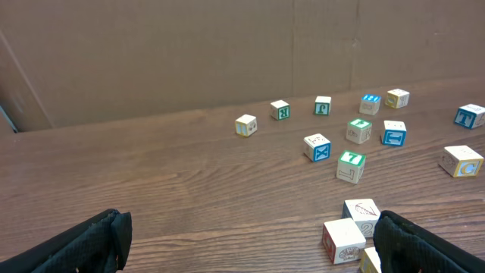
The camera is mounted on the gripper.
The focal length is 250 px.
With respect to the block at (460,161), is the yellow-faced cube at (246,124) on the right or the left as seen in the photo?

left

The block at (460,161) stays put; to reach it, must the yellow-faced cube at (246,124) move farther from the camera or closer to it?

closer

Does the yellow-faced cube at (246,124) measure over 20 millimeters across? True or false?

True

